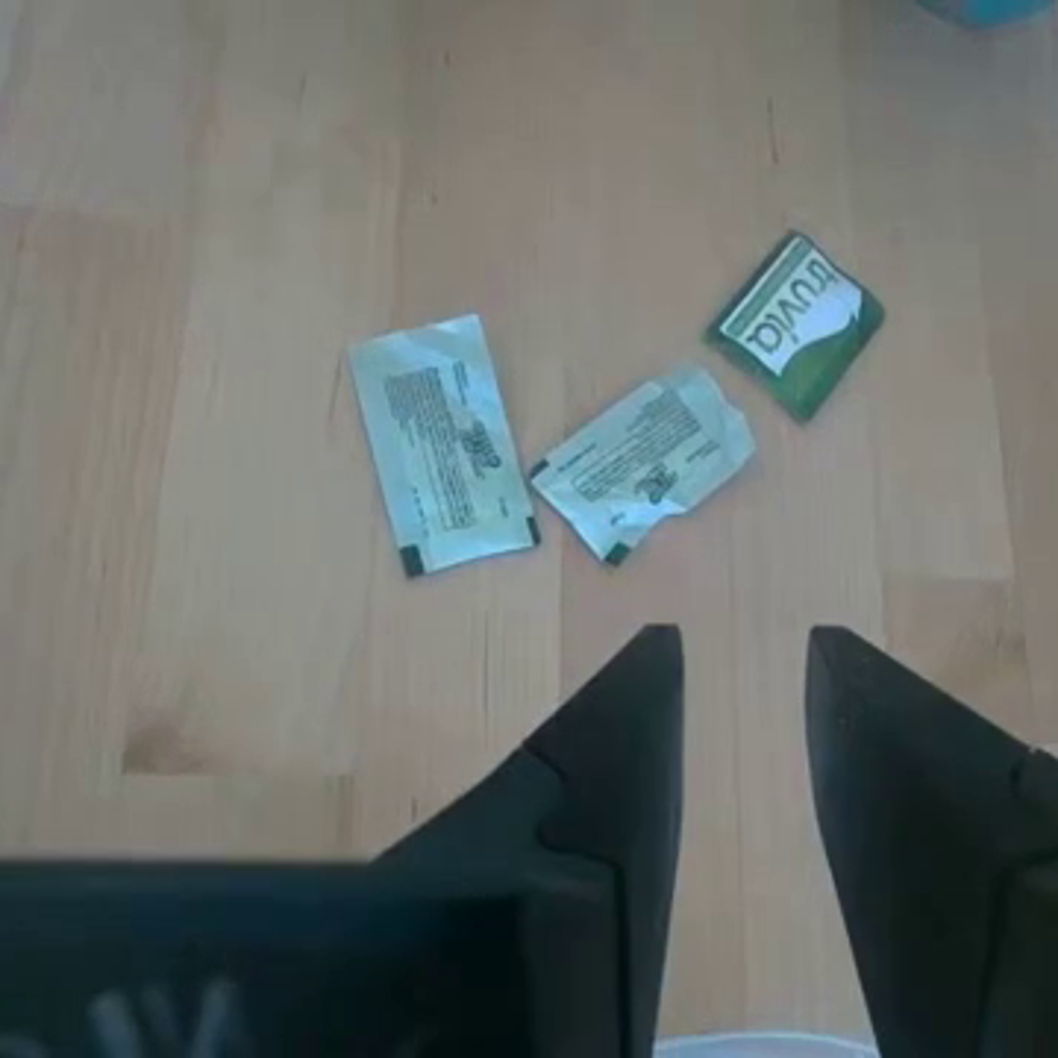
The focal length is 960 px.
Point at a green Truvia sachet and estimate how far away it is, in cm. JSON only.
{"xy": [797, 324], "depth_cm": 28.3}
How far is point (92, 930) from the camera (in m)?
0.034
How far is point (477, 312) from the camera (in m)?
0.252
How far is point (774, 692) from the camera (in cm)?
25.2
